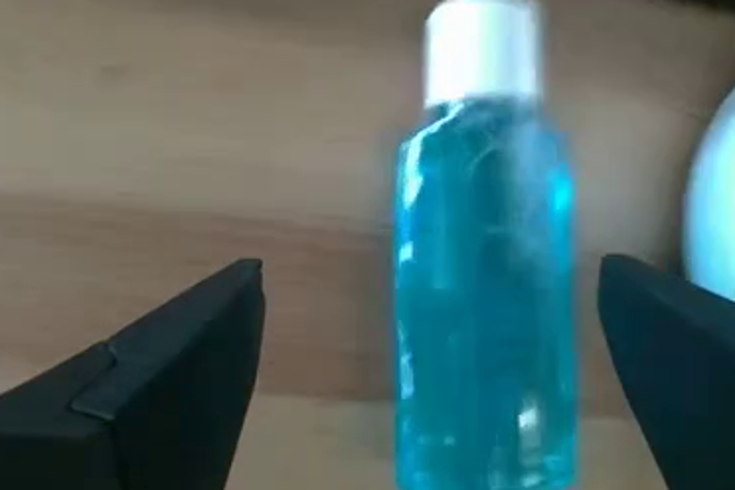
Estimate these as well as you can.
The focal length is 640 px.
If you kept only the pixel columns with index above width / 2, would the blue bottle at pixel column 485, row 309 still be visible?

yes

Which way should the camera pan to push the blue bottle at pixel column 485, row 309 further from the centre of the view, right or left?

left

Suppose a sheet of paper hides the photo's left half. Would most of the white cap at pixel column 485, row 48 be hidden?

no

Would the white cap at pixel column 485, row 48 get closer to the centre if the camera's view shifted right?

yes

